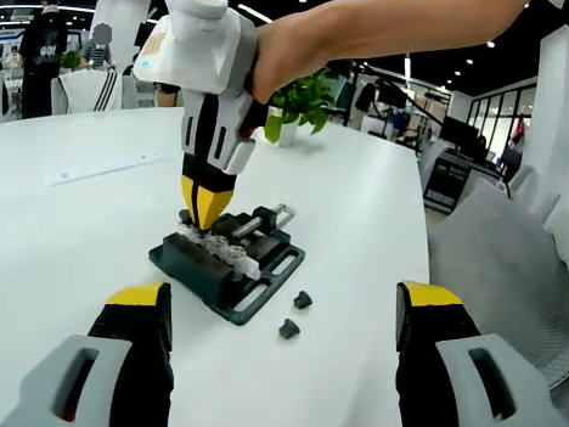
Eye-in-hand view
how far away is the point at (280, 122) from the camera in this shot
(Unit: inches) 30.3 in
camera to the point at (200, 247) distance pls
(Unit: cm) 24.5 cm
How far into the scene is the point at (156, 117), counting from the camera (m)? 0.899 m
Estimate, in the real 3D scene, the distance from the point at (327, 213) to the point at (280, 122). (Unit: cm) 41.3 cm
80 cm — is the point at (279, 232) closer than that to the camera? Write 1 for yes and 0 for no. 1
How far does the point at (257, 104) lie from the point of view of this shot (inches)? 7.3 in
